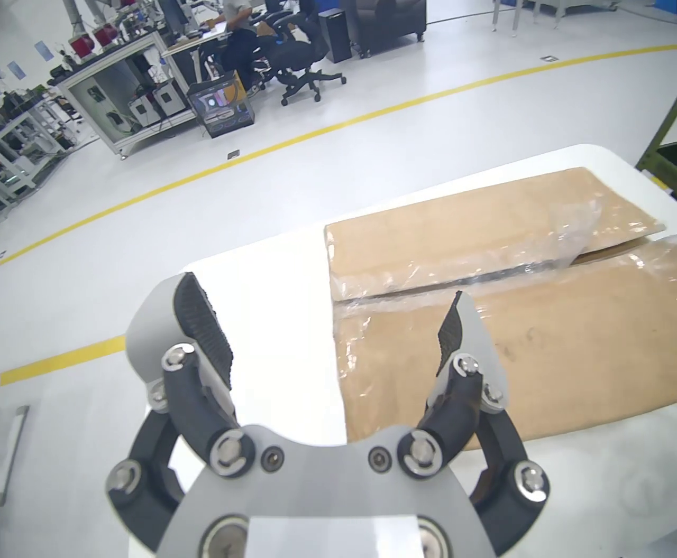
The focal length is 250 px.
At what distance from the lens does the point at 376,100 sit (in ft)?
6.95

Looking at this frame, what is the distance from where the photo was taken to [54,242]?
2064 millimetres

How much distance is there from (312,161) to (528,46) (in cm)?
245.4

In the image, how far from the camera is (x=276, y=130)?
220.9 cm

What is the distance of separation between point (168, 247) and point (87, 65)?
2222mm

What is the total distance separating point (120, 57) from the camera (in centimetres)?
212.5

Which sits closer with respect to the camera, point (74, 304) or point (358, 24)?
point (74, 304)

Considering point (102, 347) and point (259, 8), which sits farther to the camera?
point (259, 8)

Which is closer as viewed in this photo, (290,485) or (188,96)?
(290,485)

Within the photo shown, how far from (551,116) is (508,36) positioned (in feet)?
5.60

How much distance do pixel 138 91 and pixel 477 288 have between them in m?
3.71

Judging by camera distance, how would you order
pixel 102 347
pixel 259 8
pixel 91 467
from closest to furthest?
pixel 91 467 → pixel 102 347 → pixel 259 8

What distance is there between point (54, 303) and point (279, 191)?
1727mm

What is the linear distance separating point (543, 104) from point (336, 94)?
5.588ft

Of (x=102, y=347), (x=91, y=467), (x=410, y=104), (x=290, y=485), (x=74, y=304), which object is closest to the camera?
(x=290, y=485)

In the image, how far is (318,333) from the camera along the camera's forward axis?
1.355 ft

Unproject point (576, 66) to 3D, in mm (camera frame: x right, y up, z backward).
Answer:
(2042, 1780, -1811)

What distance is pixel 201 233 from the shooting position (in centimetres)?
163.9

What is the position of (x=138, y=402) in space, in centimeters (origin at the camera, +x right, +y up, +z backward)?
(-85.2, -54.0, -107.8)

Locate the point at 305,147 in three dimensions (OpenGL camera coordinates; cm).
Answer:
(-19.0, 103.6, -193.9)

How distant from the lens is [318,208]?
59.91 inches

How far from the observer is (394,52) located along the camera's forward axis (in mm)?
2671

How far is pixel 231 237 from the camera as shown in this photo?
1.55 meters
